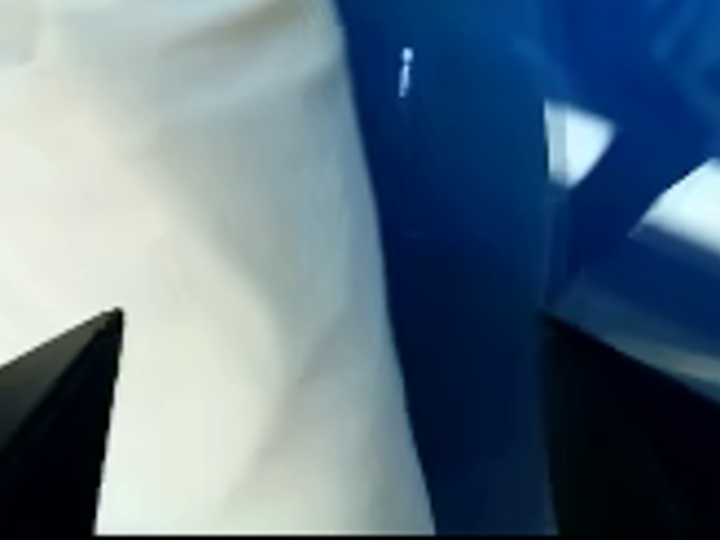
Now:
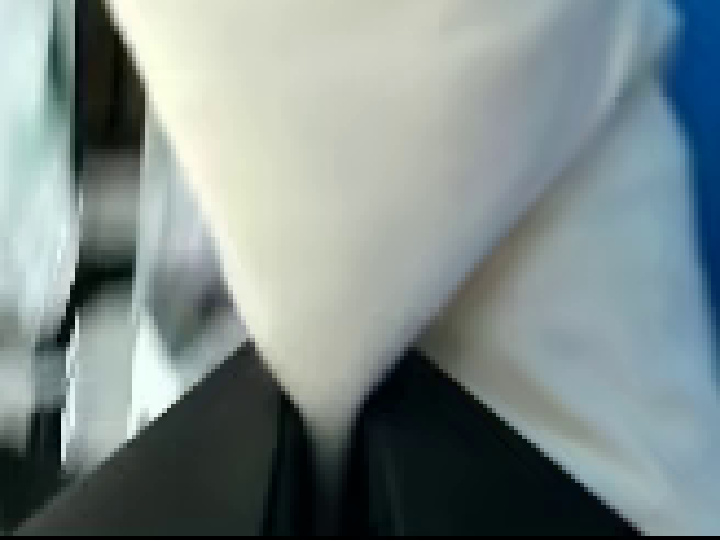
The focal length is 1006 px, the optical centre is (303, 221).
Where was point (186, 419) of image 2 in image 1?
on the gripper
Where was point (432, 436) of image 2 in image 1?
on the gripper
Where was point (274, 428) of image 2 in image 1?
on the gripper
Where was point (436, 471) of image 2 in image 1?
on the gripper
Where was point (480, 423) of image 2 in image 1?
on the gripper
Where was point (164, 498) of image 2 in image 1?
on the gripper
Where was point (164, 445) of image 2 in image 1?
on the gripper
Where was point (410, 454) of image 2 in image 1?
on the gripper
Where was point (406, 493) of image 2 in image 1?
on the gripper
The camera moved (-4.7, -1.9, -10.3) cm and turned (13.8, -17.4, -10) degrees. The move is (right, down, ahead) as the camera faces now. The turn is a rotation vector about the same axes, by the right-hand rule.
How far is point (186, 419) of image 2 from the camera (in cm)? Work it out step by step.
Match in image 1: it moves with the camera, so can't triangulate
Depth ≈ 12.2 cm
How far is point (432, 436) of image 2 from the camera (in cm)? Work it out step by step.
Match in image 1: it moves with the camera, so can't triangulate
Depth ≈ 11.9 cm
